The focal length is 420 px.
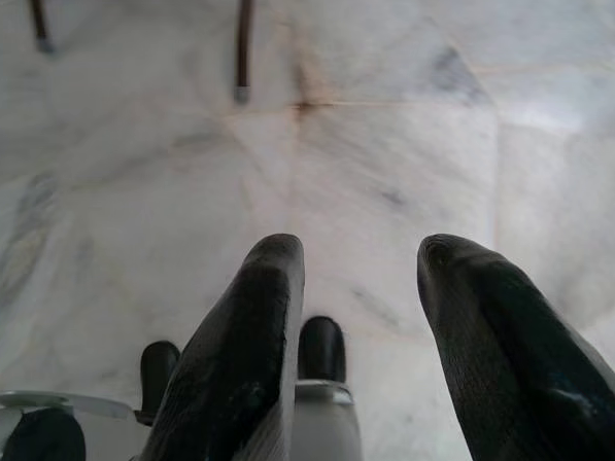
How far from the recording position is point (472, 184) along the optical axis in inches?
26.73

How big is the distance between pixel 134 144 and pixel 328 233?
0.424 metres

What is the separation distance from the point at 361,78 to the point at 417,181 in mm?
208

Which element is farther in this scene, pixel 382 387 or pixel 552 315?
pixel 382 387

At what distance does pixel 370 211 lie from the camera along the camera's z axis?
2.265ft

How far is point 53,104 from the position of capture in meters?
0.819

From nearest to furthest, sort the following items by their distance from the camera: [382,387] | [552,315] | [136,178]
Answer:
[552,315] → [382,387] → [136,178]

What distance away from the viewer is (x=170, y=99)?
0.795 meters

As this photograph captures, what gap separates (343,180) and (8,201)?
2.168ft

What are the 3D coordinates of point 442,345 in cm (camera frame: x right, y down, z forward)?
(2.8, 2.4, 8.8)

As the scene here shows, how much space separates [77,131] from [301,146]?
1.518ft

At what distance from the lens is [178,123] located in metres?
0.784

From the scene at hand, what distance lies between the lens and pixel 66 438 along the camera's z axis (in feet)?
1.002

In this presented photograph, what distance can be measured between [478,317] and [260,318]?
3.6 cm

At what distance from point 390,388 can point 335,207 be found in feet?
0.975

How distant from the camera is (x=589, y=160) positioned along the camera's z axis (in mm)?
664

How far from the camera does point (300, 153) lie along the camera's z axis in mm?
714

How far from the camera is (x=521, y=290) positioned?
6.8cm

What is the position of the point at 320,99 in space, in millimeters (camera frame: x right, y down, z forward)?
(21, -231, 723)

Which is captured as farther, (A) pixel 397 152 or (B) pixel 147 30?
(B) pixel 147 30

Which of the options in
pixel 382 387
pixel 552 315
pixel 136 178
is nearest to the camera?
pixel 552 315

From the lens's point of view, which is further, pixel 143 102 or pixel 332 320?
pixel 143 102

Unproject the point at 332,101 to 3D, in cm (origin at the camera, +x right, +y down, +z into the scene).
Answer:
(4.1, -22.6, 72.0)
